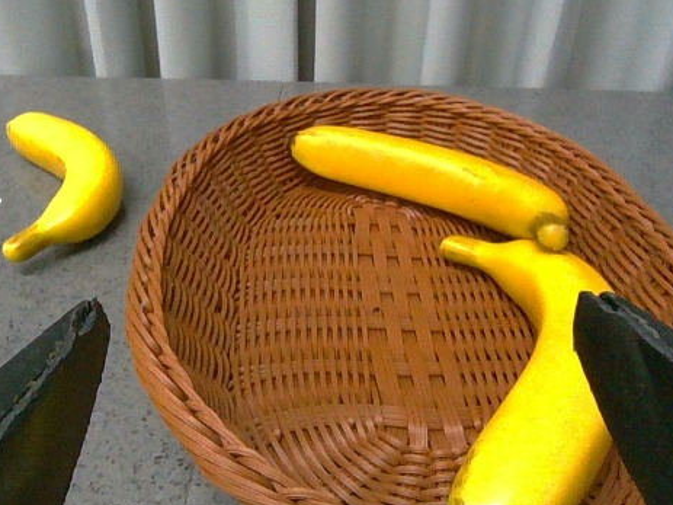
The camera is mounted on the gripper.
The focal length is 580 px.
Input: Which of the largest banana near (455, 181) and the apple basket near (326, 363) is closer to the fingertips?
1: the largest banana
2: the apple basket
Output: 2
